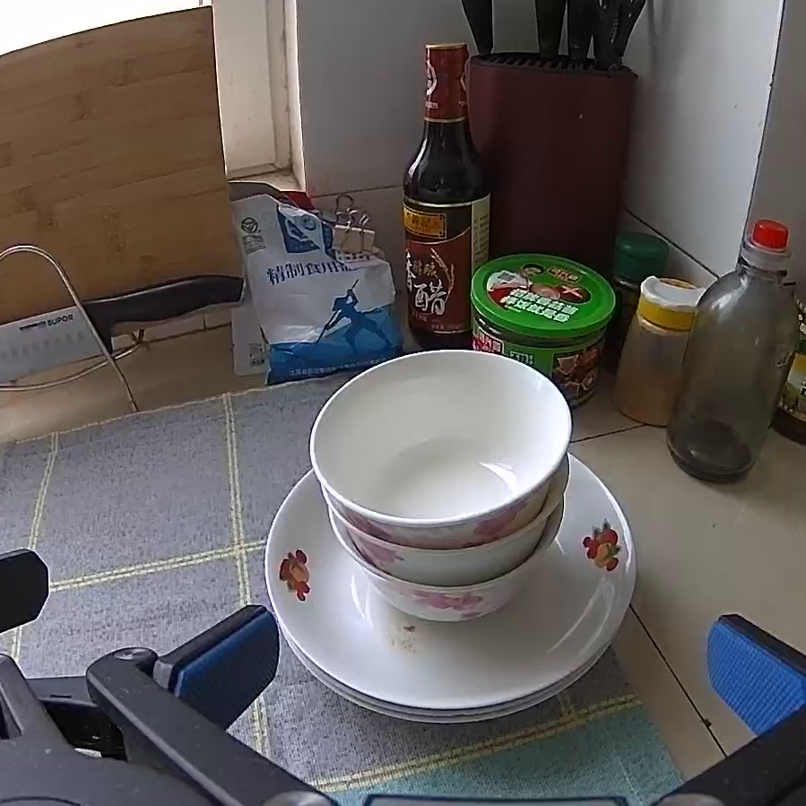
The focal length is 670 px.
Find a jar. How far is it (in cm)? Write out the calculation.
Location: (654, 346)
Edge pixels: (636, 420), (674, 279)
Size in pixels = √((674 - 636)² + (420 - 279)²) = 146 px
Physical size ≈ 10.4 cm
Distance from the camera = focal length · physical size / size in pixels = 670 · 10.4 / 146 = 47.7 cm
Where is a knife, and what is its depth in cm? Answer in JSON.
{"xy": [27, 346], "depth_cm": 41.5}
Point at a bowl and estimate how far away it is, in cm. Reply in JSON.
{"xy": [436, 451], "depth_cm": 32.1}
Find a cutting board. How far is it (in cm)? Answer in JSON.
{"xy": [82, 148], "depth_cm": 39.2}
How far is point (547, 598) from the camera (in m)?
0.33
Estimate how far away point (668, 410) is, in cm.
46.1
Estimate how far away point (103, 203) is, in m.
0.41
